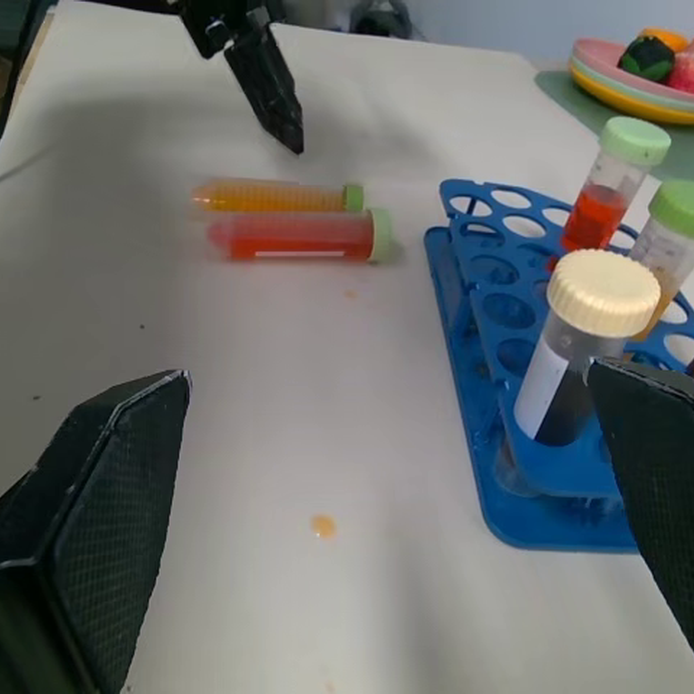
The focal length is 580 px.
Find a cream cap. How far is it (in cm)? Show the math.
Pixel: (603, 292)
Edge pixels: (555, 272), (651, 315)
Span in the image = √((651 - 555)² + (315 - 272)²) = 105 px
Physical span ≈ 3.2 cm
Depth = focal length × physical span / span in the image = 580 × 3.2 / 105 = 17.7 cm
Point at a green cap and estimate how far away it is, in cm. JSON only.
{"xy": [690, 208], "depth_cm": 24.2}
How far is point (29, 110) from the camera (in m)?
0.461
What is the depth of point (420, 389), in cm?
30.1
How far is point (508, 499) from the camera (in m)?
0.252
